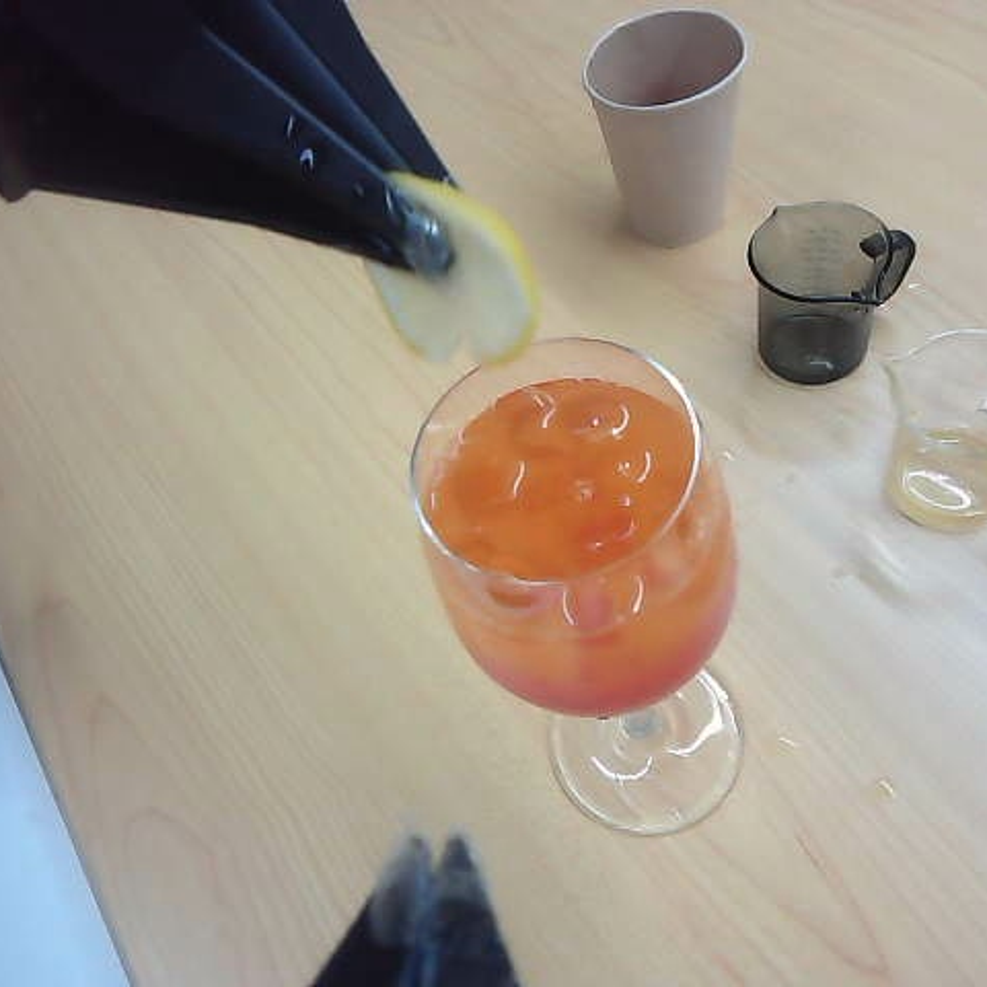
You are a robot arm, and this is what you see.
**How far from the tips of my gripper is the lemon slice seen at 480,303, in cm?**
11.6cm away.

